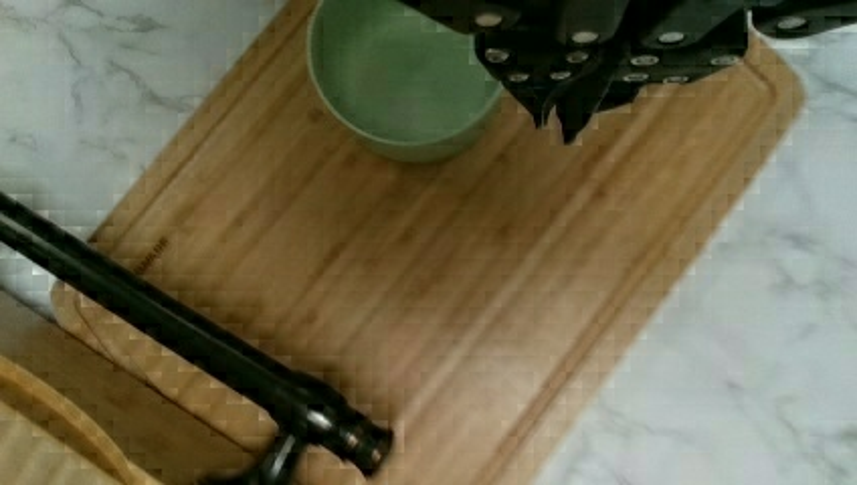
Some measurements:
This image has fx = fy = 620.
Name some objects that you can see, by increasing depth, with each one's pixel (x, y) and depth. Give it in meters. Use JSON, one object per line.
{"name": "wooden tray", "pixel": [160, 439], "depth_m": 0.308}
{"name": "wooden cutting board", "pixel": [471, 306], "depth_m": 0.368}
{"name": "green bowl", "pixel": [413, 87], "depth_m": 0.391}

